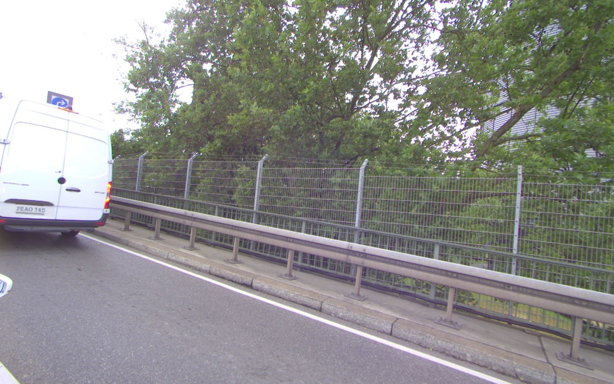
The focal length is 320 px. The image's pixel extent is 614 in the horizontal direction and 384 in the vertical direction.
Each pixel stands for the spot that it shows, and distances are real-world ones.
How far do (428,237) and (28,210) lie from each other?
23.1 feet

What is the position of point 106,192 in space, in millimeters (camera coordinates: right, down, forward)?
(-4055, -157, 6352)

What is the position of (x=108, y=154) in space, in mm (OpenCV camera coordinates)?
(-4034, -903, 6383)

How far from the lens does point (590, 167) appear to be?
543cm

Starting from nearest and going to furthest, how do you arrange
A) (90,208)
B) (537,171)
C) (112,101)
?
1. (537,171)
2. (90,208)
3. (112,101)

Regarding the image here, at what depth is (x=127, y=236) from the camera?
7.64m

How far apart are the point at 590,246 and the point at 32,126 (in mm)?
9487

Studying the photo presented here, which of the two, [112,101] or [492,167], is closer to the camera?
[492,167]

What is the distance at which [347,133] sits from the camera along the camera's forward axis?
7715 mm

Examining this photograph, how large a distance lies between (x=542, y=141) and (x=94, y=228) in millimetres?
9937

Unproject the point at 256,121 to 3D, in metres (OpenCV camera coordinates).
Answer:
(-1.24, -1.84, 7.60)

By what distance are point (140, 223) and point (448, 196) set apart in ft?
26.9

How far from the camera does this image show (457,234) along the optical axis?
19.4ft

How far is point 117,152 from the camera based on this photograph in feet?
21.5

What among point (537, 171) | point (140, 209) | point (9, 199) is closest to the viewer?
point (9, 199)

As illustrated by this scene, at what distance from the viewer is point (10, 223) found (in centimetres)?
512

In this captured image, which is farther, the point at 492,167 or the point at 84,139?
the point at 492,167

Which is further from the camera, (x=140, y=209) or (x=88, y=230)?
(x=140, y=209)

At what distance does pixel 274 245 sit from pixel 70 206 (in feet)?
12.6

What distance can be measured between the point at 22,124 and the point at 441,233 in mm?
7514

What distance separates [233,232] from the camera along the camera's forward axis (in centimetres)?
622

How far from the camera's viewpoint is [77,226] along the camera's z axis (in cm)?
591

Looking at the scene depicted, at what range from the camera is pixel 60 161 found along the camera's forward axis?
5644 mm
